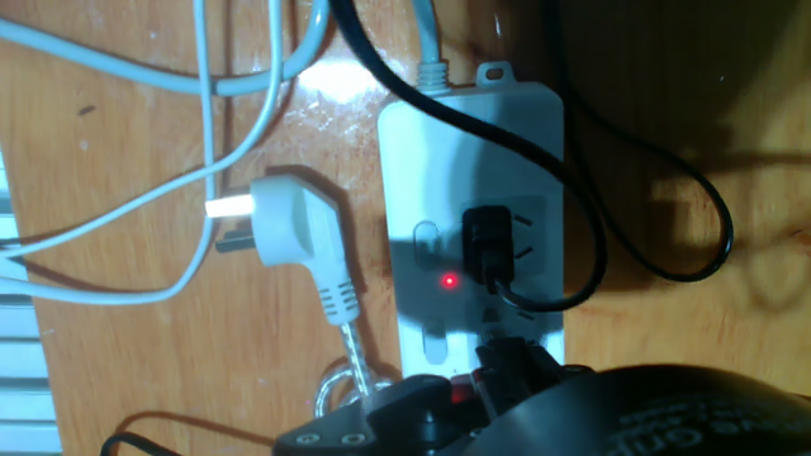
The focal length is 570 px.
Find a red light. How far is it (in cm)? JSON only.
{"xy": [449, 279], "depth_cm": 23.2}
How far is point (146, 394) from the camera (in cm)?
28.1
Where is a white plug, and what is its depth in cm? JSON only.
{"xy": [294, 214], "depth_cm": 22.2}
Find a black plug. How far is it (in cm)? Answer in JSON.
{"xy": [485, 219], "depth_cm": 21.8}
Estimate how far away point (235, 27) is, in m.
0.228
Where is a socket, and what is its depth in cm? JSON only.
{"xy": [451, 172], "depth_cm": 21.8}
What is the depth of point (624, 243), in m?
0.257
